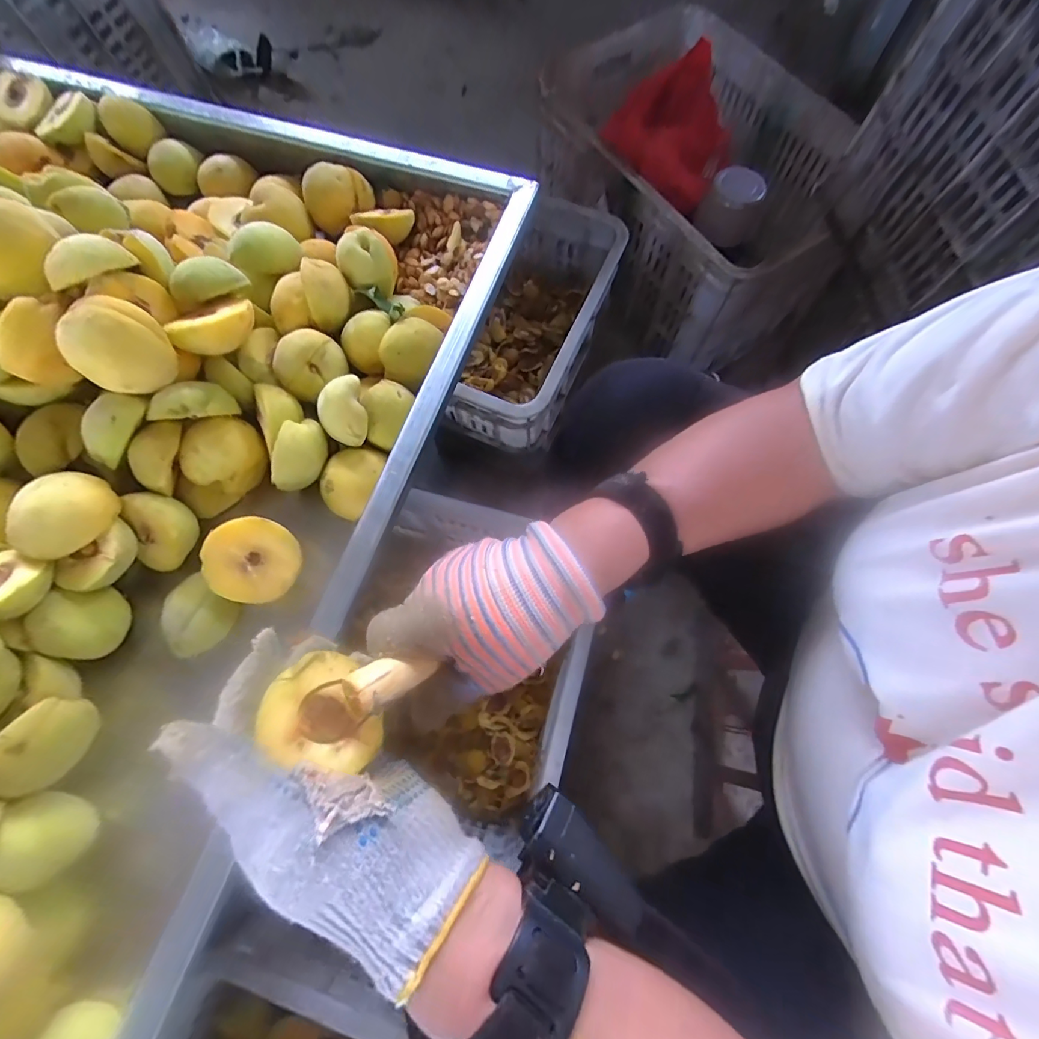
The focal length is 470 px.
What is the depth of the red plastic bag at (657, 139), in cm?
69.4
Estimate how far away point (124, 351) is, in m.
0.311
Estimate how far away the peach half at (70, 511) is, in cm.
33.6
